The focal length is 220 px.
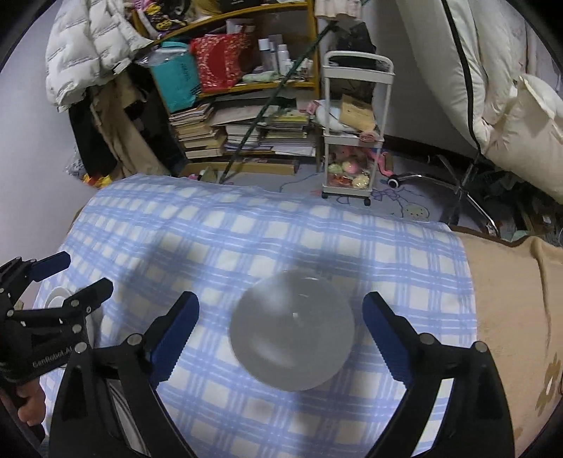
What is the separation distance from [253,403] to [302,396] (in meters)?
0.05

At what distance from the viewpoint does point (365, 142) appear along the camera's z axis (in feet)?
2.02

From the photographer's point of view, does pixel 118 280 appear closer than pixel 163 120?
Yes

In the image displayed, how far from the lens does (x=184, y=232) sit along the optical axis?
308 mm

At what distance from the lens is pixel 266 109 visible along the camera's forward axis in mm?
699

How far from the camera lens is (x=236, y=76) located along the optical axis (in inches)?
26.67

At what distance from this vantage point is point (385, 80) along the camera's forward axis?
424mm

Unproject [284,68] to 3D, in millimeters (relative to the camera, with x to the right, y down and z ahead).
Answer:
(14, -640, 665)

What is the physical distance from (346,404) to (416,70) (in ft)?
3.79

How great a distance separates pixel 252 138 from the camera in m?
0.90

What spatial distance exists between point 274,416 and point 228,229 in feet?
0.82

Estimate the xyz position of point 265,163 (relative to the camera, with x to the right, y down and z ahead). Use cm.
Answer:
(-7.2, -32.4, 97.7)

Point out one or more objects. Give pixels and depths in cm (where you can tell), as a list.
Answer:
- blue checked cloth [210,233]: 30.6 cm
- beige blanket [510,299]
- grey round dish [292,338]
- white dish [56,299]

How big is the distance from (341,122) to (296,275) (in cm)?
57.5

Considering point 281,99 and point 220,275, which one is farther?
point 281,99

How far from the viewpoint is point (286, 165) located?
0.96 metres

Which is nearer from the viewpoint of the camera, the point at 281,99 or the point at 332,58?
the point at 332,58

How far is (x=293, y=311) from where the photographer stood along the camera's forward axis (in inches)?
8.28
